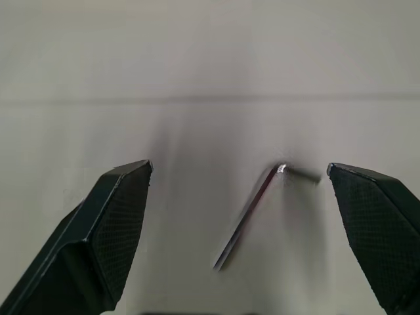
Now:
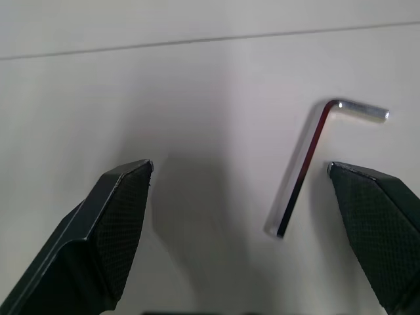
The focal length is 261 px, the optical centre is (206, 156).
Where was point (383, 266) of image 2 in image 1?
on the gripper
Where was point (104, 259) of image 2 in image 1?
on the gripper
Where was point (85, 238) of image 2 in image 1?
on the gripper
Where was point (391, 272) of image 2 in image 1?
on the gripper
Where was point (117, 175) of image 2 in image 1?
on the gripper
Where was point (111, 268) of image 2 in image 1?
on the gripper
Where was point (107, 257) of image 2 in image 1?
on the gripper
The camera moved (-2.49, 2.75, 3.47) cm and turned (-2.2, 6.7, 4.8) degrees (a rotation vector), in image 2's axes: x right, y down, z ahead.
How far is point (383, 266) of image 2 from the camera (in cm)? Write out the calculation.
In image 1: it moves with the camera, so can't triangulate
Depth by eye ≈ 6.9 cm
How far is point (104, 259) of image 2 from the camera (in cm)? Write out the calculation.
In image 1: it moves with the camera, so can't triangulate
Depth by eye ≈ 6.2 cm
